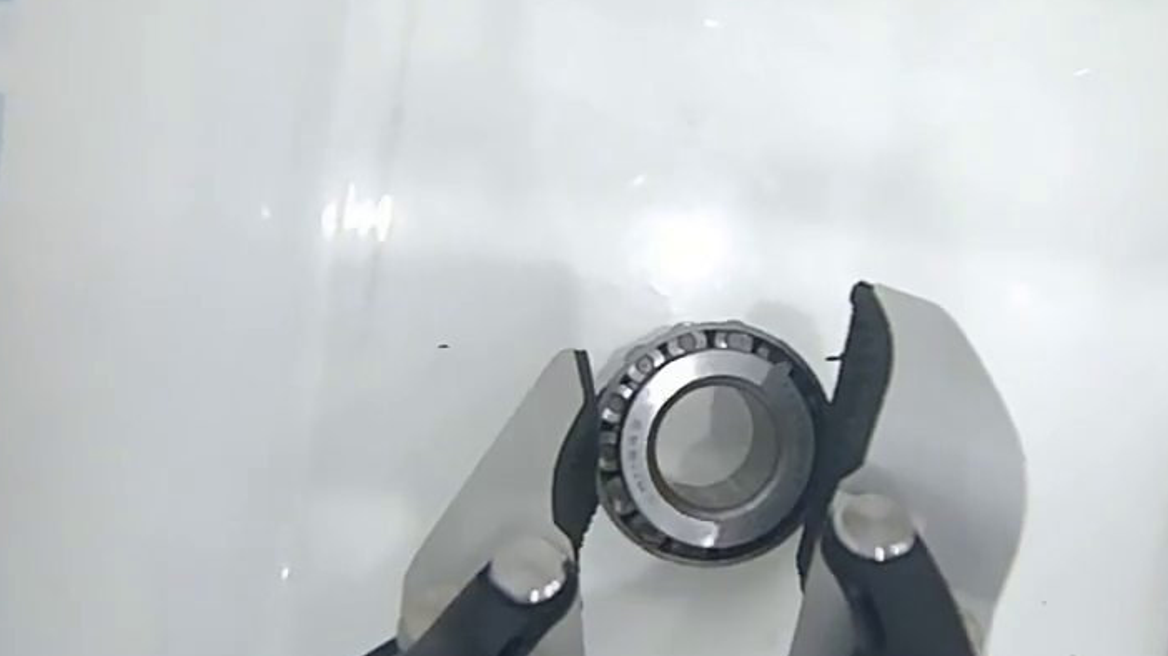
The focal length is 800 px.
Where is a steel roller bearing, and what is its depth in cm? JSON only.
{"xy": [711, 415], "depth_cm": 13.0}
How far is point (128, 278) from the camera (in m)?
0.128
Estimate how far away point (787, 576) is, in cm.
14.3
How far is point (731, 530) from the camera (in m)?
0.123
